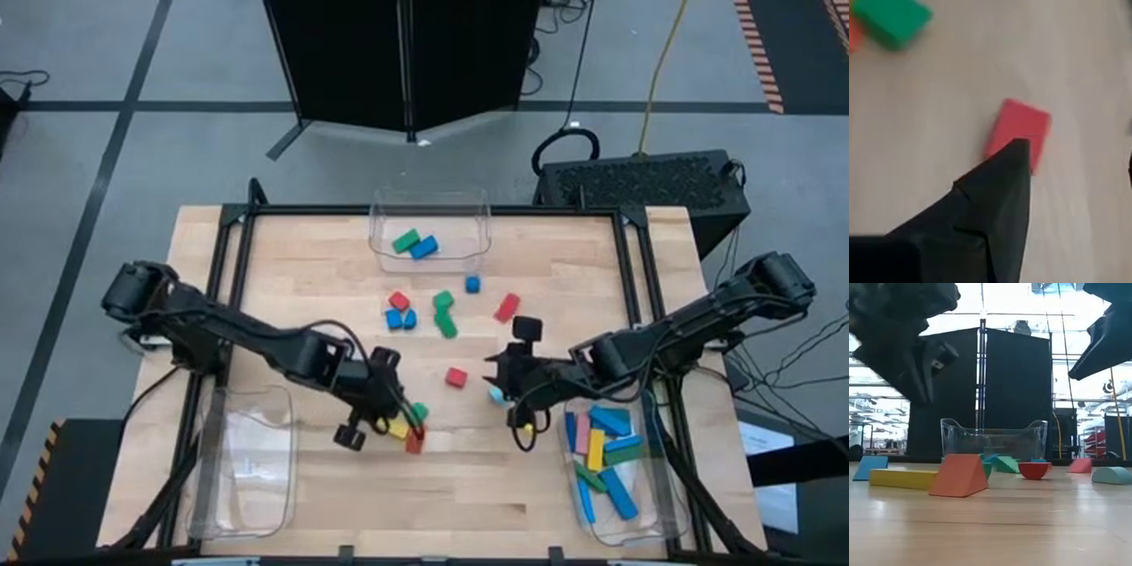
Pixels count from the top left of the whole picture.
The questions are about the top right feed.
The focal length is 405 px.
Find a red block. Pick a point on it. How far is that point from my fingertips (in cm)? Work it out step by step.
Where the fingertips would meet: pixel (1085, 152), depth: about 10.9 cm
Red block: pixel (1017, 128), depth: about 23.0 cm
Ahead = object depth - fingertip depth = 23.0 - 10.9 = 12.1 cm
Right of the fingertips: about -2.7 cm
Down from the fingertips: about 0.7 cm
Distance = sqrt(ahead^2 + right^2 + down^2) = sqrt(12.1^2 + (-2.7)^2 + 0.7^2) = 12.4 cm
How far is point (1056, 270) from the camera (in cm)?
22.1
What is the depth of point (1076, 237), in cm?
23.2
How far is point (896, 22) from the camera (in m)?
0.237
